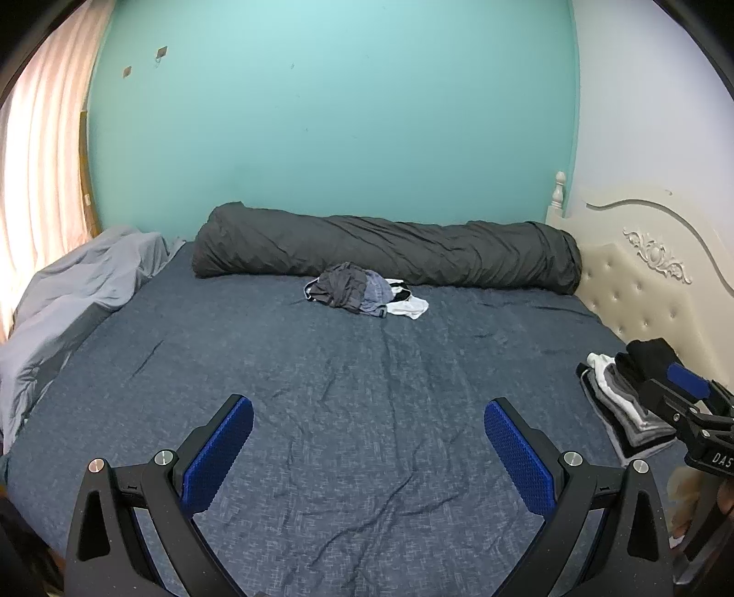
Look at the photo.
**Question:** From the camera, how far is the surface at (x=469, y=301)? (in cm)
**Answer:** About 101.3 centimeters from the camera.

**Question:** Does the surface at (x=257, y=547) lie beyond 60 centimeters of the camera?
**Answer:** No.

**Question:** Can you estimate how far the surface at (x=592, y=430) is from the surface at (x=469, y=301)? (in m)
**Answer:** Close to 0.643 meters.

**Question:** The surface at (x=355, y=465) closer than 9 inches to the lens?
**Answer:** No.

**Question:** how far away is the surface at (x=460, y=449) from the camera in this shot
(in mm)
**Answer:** Looks like 512 millimeters.

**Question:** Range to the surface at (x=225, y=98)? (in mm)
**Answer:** Estimated at 878 millimeters.

